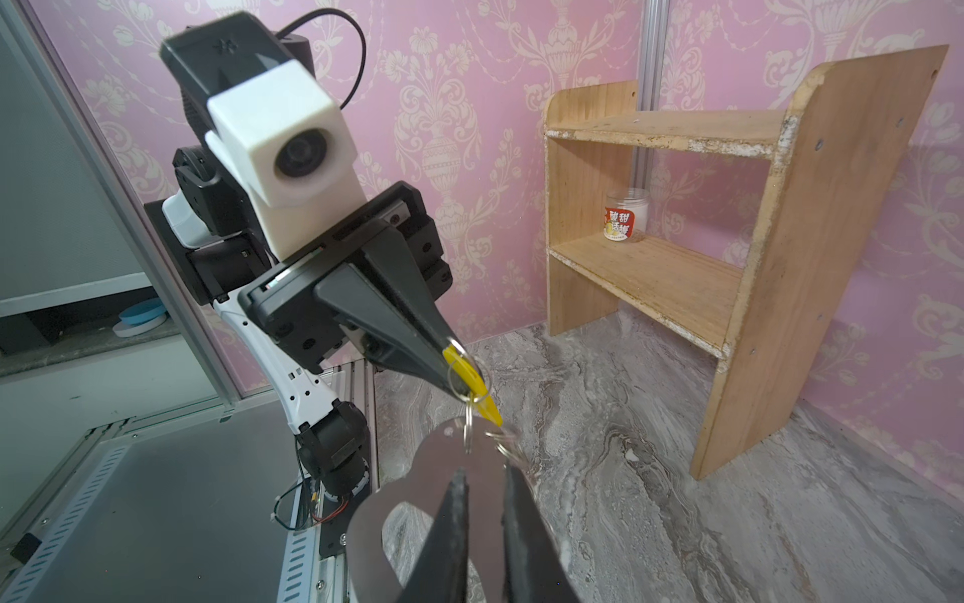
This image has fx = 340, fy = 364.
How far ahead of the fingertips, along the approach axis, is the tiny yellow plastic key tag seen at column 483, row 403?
approximately 1.7 in
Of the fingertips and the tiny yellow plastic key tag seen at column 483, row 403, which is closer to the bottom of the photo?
the fingertips
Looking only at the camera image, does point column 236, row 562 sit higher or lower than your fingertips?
lower
